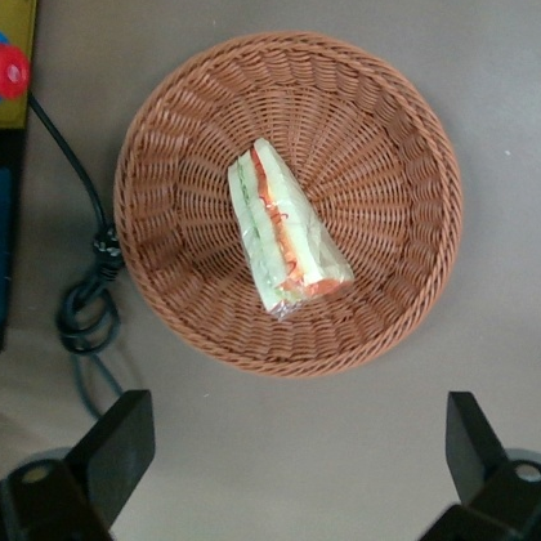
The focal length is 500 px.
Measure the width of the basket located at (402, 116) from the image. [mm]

I'd say 289 mm.

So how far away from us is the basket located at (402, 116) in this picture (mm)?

It's roughly 401 mm from the lens.

